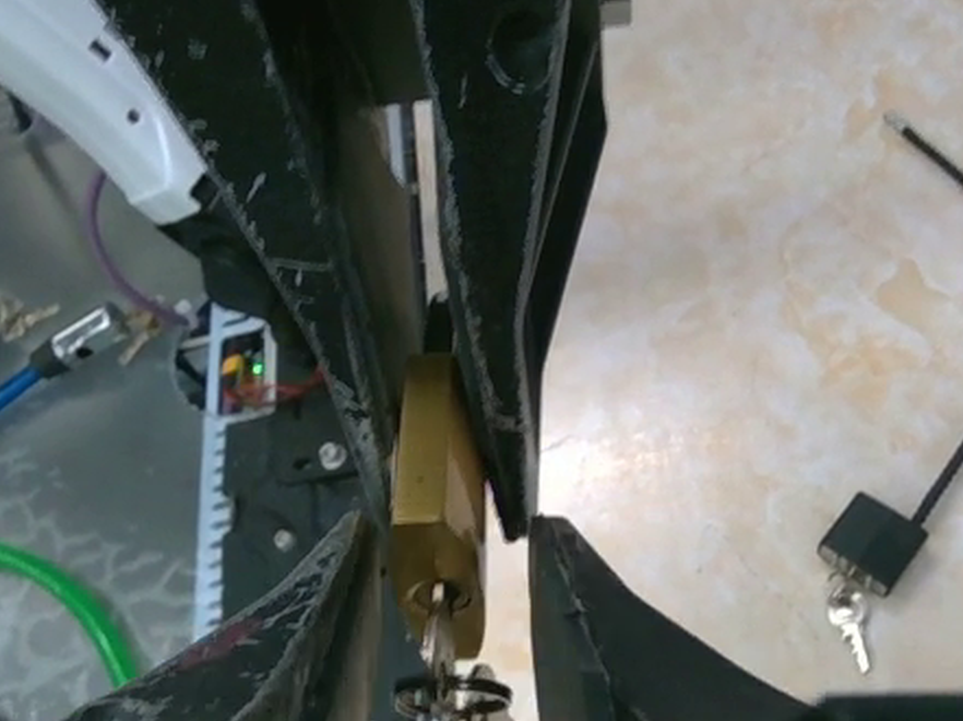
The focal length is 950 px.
[request] Should you shift left or right to be lined up with the small silver key near (x=848, y=610)?
a) left
b) right
[reply] b)
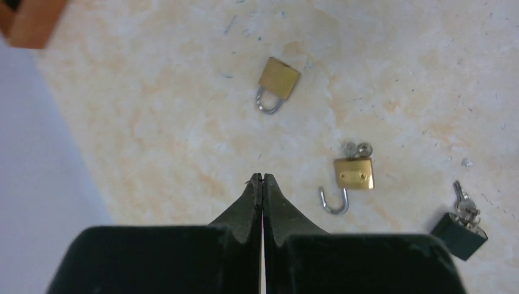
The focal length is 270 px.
[request] Should you shift left or right to be lined up with the brass padlock near (x=280, y=76)?
a) right
b) left
[reply] a)
